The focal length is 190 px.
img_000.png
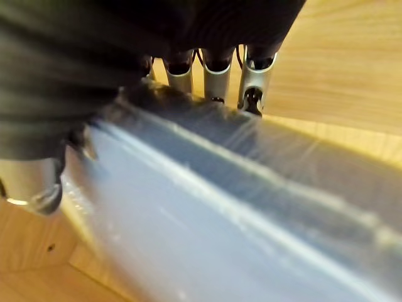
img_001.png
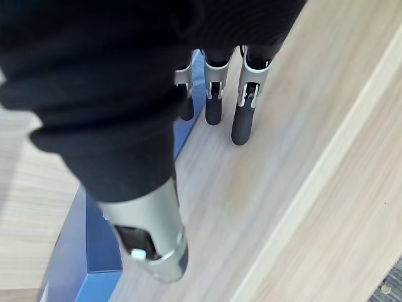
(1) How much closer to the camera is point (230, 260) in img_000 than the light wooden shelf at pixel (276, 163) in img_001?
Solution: 3.5 cm.
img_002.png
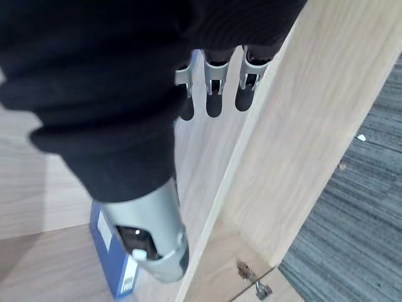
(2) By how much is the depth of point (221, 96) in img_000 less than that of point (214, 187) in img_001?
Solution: 2.3 cm.
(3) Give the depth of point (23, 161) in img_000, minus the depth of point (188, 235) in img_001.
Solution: -9.4 cm.
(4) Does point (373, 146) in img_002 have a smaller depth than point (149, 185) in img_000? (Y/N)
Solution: N.
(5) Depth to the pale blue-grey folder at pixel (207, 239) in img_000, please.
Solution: 7.5 cm.
